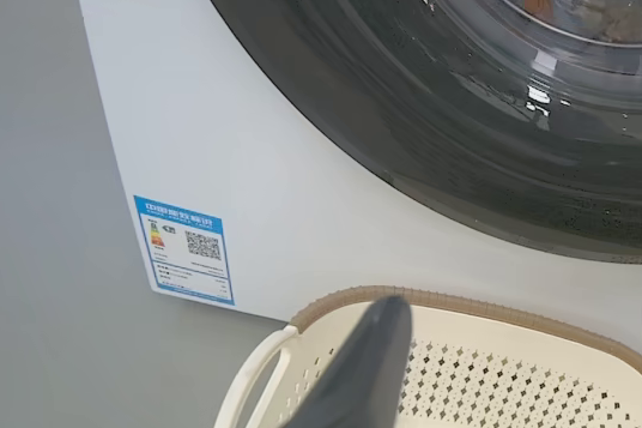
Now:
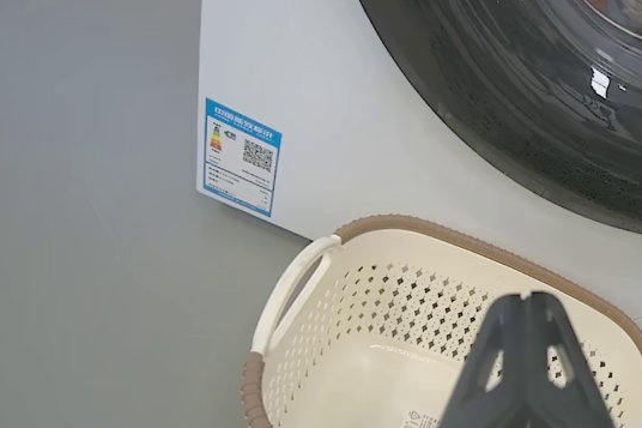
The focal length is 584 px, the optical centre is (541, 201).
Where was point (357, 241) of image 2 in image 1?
[317, 326]
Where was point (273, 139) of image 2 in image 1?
[214, 226]
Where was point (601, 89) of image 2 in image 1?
[544, 110]
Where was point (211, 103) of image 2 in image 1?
[140, 200]
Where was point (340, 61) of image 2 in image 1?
[261, 132]
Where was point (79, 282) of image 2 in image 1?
[34, 418]
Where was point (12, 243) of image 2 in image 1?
out of view
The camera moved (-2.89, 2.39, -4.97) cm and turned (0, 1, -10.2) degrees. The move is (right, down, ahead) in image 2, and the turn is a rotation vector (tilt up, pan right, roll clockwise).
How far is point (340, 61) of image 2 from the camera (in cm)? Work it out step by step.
Match in image 1: (261, 132)
Lens distortion: small
With the camera's turn undone = (261, 132) rotated by (0, -1, 10.2) degrees = (265, 82)
Disparity in x = 265 - 340 = -75 px
Pixels from centre = 265 - 541 = -276 px
Depth = (focal length * move right - pixels from centre * move ahead) / disparity = (584 * (-2.89) - (-276) * (-4.97)) / (-75) = (-1687.76 - 1371.72) / (-75) = -3059.48 / (-75) = 40.8 cm
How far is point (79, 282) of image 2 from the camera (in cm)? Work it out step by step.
Match in image 1: (34, 418)
Lens distortion: too large to triangulate
Estimated depth ≈ 43.3 cm
